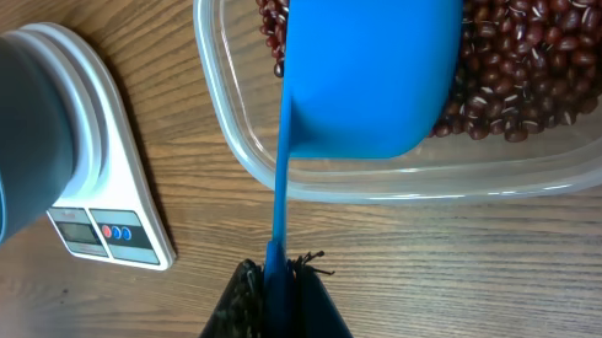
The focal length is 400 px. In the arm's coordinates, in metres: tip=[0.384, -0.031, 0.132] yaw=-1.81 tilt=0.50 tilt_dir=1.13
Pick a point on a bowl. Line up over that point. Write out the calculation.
Bowl: pixel (574, 157)
Where the gripper would land: (378, 173)
Error right in the image ≈ 0.061 m
Error up in the image ≈ 0.019 m
Image right, in the arm's axes = (cos(yaw), sin(yaw)) = (cos(-1.81), sin(-1.81)) = (-0.237, -0.972)
Image up, in the arm's axes = (-sin(yaw), cos(yaw)) = (0.972, -0.237)
Move = error right · image right + error up · image up = 0.061 · (-0.237, -0.972) + 0.019 · (0.972, -0.237) = (0.004, -0.064) m
Goal = tip + move = (0.384, -0.031) + (0.004, -0.064) = (0.388, -0.095) m
Length of the move = √(0.004² + (-0.064)²) = 0.064 m
Lined up before moving (within 0.02 m)? 0.064 ≥ 0.02, so no
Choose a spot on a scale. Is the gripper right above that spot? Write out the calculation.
Scale: pixel (103, 218)
Where the gripper would land: (378, 173)
Error right in the image ≈ -0.251 m
Error up in the image ≈ -0.117 m
Image right, in the arm's axes = (cos(yaw), sin(yaw)) = (cos(-1.81), sin(-1.81)) = (-0.237, -0.972)
Image up, in the arm's axes = (-sin(yaw), cos(yaw)) = (0.972, -0.237)
Move = error right · image right + error up · image up = -0.251 · (-0.237, -0.972) + (-0.117) · (0.972, -0.237) = (-0.054, 0.272) m
Goal = tip + move = (0.384, -0.031) + (-0.054, 0.272) = (0.330, 0.241) m
Length of the move = √((-0.054)² + 0.272²) = 0.277 m
Lined up (within 0.02 m)? 0.277 ≥ 0.02, so no
